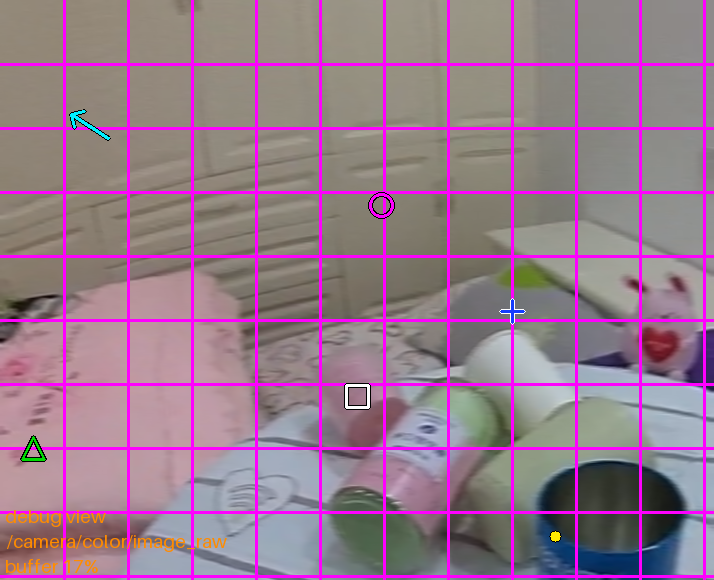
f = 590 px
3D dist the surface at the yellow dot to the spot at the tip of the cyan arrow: 191.4 centimeters
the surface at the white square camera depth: 43.1 centimeters
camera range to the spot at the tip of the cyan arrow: 169.1 centimeters
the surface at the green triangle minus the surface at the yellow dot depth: 59.1 centimeters
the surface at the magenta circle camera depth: 206.4 centimeters
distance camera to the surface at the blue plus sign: 132.2 centimeters
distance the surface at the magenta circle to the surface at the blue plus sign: 86.1 centimeters
